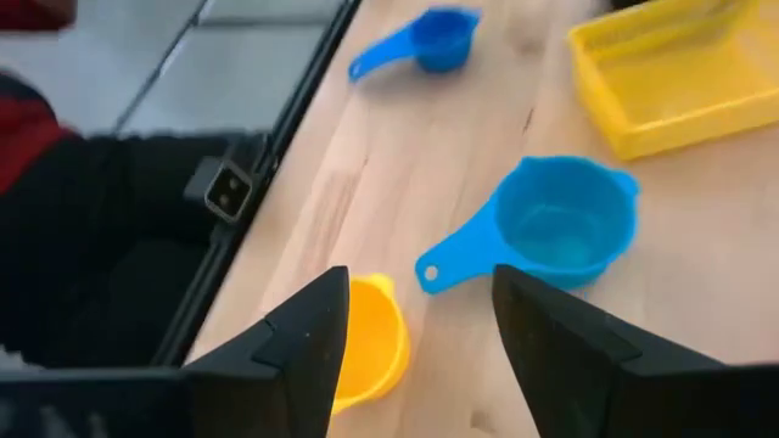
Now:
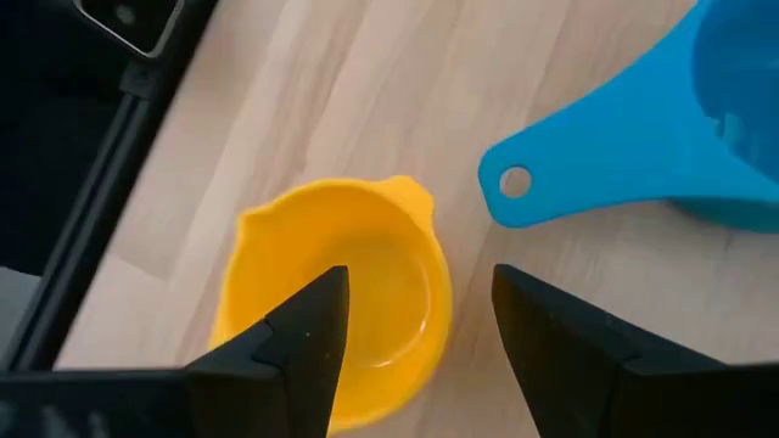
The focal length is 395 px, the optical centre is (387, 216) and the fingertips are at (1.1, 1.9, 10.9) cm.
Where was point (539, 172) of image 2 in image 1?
[441, 266]
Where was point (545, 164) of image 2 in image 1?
[443, 262]
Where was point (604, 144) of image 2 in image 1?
[466, 251]
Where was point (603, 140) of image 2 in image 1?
[465, 249]
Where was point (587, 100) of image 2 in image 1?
[458, 232]
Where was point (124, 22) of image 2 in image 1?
[223, 203]
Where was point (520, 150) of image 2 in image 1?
[431, 257]
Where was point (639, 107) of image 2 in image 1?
[479, 234]
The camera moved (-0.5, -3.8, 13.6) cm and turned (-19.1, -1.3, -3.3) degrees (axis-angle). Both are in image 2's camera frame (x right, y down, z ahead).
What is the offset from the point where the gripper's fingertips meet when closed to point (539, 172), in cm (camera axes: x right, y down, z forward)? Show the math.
Match in image 1: (441, 266)
Lens distortion: small
Corrected for the turn = (441, 266) rotated by (19.1, 1.3, 3.3) degrees = (452, 136)
Disparity in x = 452 - 539 = -87 px
Pixels from centre = 452 - 387 = 65 px
Depth = (focal length × move right - pixels from centre × move ahead) / disparity = (395 × (-0.5) - 65 × 13.6) / (-87) = (-197.5 - 884) / (-87) = -1081.5 / (-87) = 12.4 cm
Right of the camera = (x - centre x) × depth / focal length = (539 - 387) × 12.4 / 395 = 4.8 cm
Down from the camera = (y - centre y) × depth / focal length = (172 - 216) × 12.4 / 395 = -1.4 cm
From the fingertips = (right, down, depth) - fingertips = (4.8, -1.4, 12.4) - (1.1, 1.9, 10.9) = (3.7, -3.3, 1.5) cm
Between the fingers? no
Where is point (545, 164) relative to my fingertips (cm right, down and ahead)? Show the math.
Match in image 1: (443, 262)
Lens distortion: small
Corrected for the turn = (443, 262) rotated by (19.1, 1.3, 3.3) degrees = (454, 132)
Disparity in x = 454 - 545 = -91 px
Pixels from centre = 454 - 387 = 67 px
Depth = (focal length × move right - pixels from centre × move ahead) / disparity = (395 × (-0.5) - 67 × 13.6) / (-91) = (-197.5 - 911.2) / (-91) = -1108.7 / (-91) = 12.2 cm
Right of the camera = (x - centre x) × depth / focal length = (545 - 387) × 12.2 / 395 = 4.9 cm
Down from the camera = (y - centre y) × depth / focal length = (164 - 216) × 12.2 / 395 = -1.6 cm
From the fingertips = (right, down, depth) - fingertips = (4.9, -1.6, 12.2) - (1.1, 1.9, 10.9) = (3.8, -3.5, 1.3) cm
Between the fingers? no
